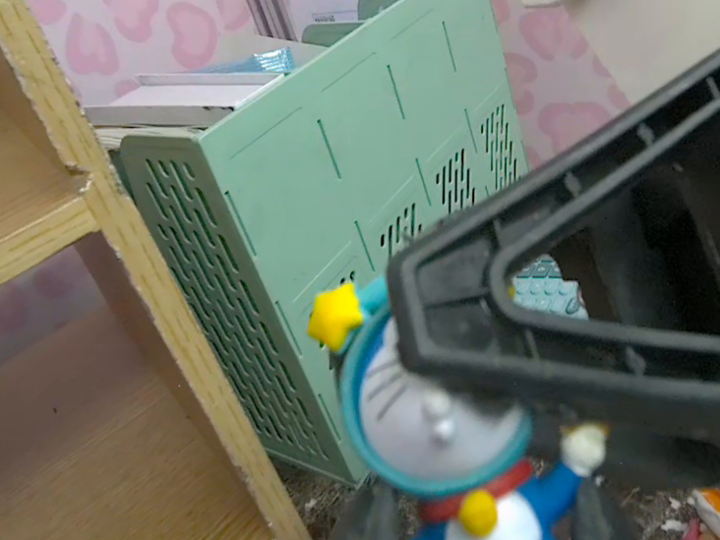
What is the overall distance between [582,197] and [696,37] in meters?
0.073

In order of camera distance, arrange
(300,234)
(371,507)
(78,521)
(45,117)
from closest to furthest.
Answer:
(371,507) < (45,117) < (78,521) < (300,234)

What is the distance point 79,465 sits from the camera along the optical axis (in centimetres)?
37.7

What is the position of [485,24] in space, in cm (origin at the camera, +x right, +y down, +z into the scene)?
(11.3, -20.9, 56.8)

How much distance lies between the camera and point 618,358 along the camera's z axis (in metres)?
0.090

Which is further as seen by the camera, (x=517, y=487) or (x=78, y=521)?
(x=78, y=521)

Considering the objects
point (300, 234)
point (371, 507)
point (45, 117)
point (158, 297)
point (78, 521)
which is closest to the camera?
point (371, 507)

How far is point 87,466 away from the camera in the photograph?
37.3 centimetres

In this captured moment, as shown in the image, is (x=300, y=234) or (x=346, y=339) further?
(x=300, y=234)

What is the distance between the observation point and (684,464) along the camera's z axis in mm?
127

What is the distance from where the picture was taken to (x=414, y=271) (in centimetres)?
8.8

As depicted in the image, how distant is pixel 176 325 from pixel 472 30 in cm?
40.8

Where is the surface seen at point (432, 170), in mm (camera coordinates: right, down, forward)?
(61, -77, 537)

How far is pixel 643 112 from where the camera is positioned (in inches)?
3.80

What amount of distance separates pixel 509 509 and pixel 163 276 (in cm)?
16.7

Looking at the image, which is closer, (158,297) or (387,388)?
(387,388)

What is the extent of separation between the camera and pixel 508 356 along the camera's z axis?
0.282ft

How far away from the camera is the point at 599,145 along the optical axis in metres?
0.096

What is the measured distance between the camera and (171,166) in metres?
0.404

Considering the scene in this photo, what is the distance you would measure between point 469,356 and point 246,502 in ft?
0.820

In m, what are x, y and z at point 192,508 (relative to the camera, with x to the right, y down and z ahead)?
(-0.067, 0.092, 0.326)

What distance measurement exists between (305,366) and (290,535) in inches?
6.60
